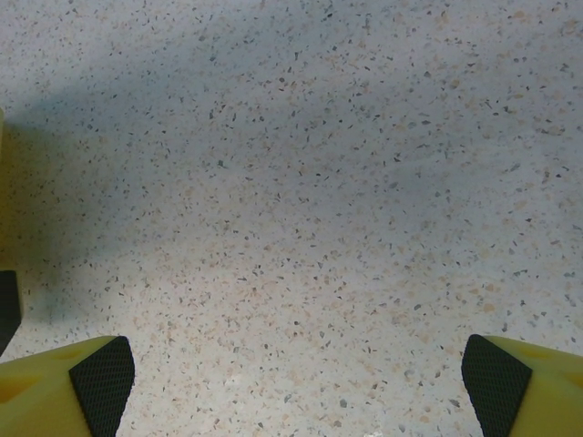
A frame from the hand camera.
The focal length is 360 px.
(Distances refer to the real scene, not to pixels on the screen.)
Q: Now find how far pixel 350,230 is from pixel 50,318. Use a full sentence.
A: Pixel 350,230 lies at a distance from pixel 50,318 of about 8.4 in.
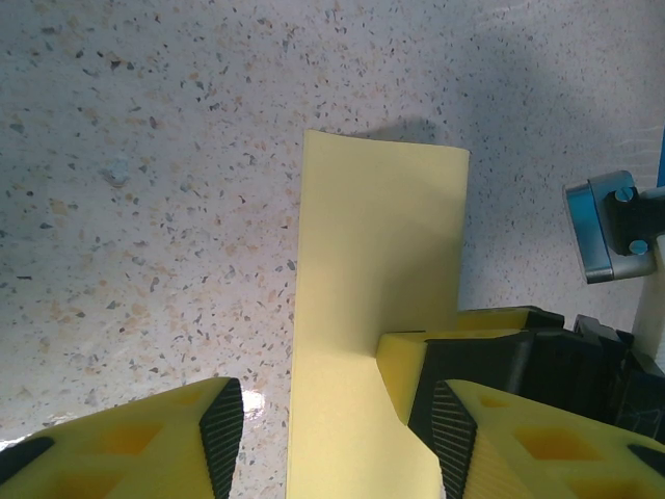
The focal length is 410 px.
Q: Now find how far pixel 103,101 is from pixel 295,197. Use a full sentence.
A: Pixel 103,101 lies at a distance from pixel 295,197 of about 2.9 in.
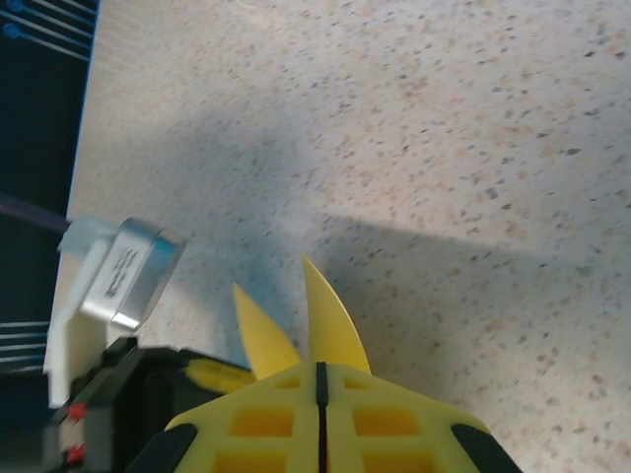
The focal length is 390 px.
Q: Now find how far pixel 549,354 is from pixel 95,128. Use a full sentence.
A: Pixel 549,354 lies at a distance from pixel 95,128 of about 22.6 in.
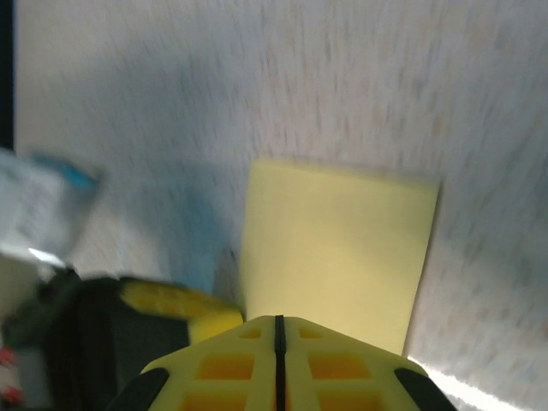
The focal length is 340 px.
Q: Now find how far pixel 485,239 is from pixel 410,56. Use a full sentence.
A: Pixel 485,239 lies at a distance from pixel 410,56 of about 2.8 in.
